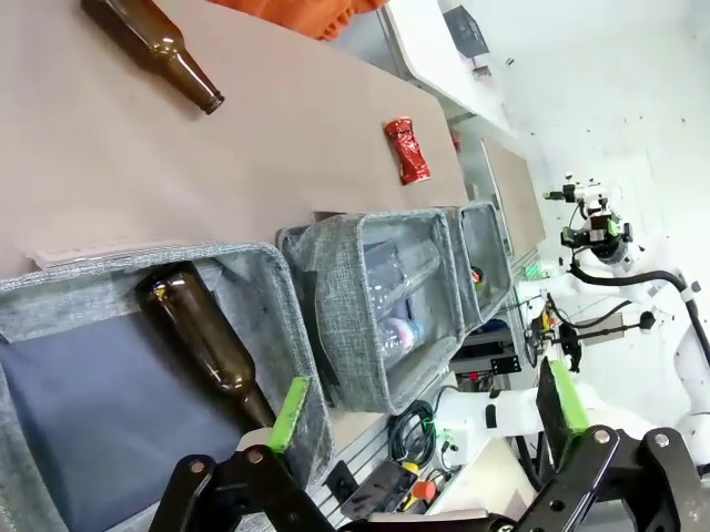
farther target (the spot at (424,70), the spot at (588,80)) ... the spot at (588,80)
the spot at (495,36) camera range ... 261 cm
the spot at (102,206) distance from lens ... 29 cm
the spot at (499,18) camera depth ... 249 cm
